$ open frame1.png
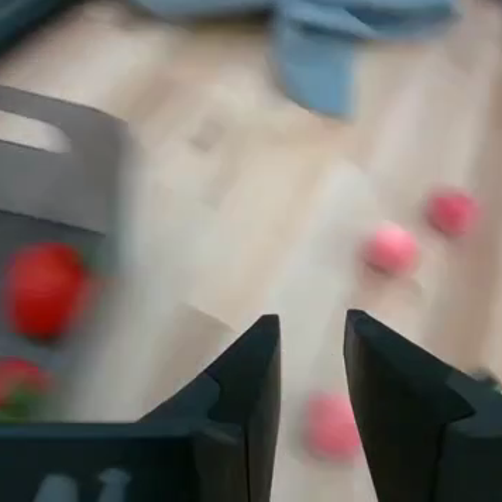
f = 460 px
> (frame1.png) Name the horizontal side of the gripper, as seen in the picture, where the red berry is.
left
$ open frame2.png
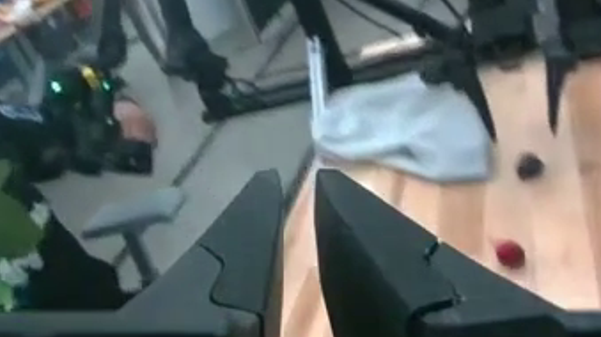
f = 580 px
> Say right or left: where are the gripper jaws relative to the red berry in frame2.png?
left
